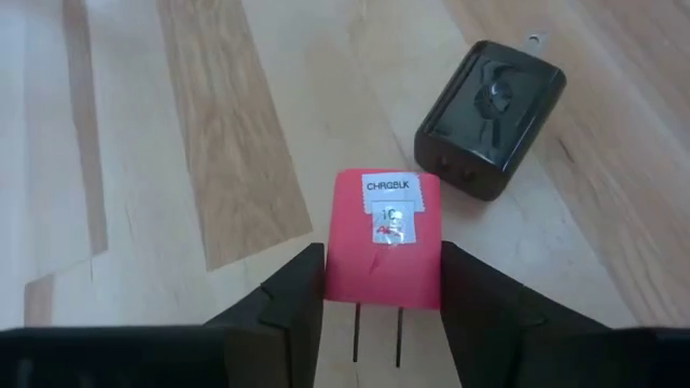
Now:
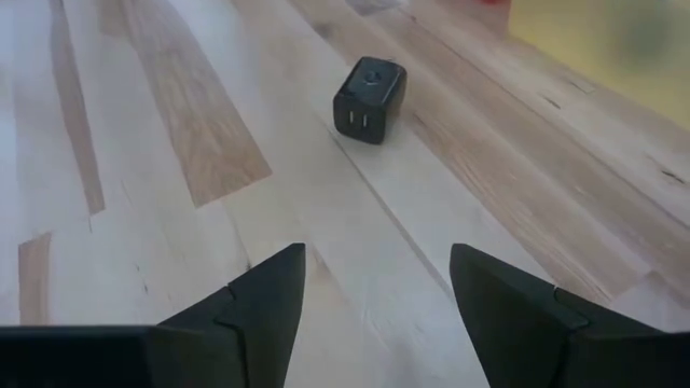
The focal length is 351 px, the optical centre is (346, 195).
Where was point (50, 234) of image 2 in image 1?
[52, 276]
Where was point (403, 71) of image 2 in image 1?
[560, 80]
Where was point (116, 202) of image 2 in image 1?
[120, 241]
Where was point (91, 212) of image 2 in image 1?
[93, 253]
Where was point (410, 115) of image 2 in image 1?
[550, 142]
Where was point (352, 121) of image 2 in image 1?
[445, 164]
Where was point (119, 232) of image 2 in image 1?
[121, 289]
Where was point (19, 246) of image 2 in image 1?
[26, 285]
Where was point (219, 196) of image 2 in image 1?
[238, 257]
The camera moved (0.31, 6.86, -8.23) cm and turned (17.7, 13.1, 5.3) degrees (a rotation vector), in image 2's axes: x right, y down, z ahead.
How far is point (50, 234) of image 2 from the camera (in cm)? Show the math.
In image 1: (52, 276)
Lens distortion: small
Without the rotation = (52, 276) rotated by (-17.7, -13.1, -5.3) degrees = (-180, 501)
Shift in y = 501 - 234 = 267 px
Pixels from centre = 501 - 195 = 306 px
Depth = (focal length * move down - pixels from centre * move ahead) / shift = (351 * 6.86 - 306 * (-8.23)) / 267 = (2407.86 - (-2518.38)) / 267 = 4926.24 / 267 = 18.5 cm
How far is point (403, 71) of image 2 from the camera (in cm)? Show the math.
In image 1: (560, 80)
Lens distortion: small
Without the rotation = (560, 80) rotated by (-17.7, -13.1, -5.3) degrees = (449, 185)
Shift in y = 185 - 71 = 114 px
Pixels from centre = 185 - 195 = -10 px
Depth = (focal length * move down - pixels from centre * move ahead) / shift = (351 * 6.86 - (-10) * (-8.23)) / 114 = (2407.86 - 82.3) / 114 = 2325.56 / 114 = 20.4 cm
